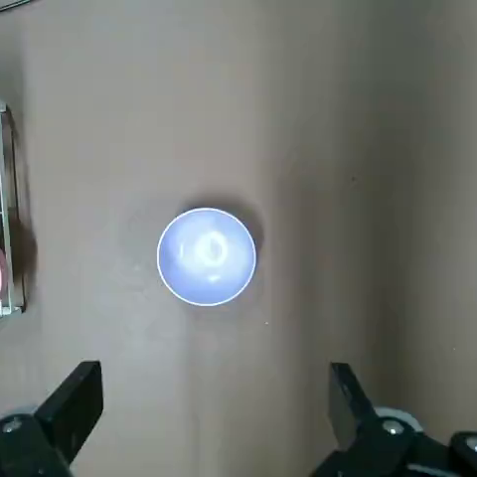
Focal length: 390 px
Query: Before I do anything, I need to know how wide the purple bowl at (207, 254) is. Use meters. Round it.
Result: 0.14 m
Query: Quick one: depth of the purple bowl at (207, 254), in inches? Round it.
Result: 22 in
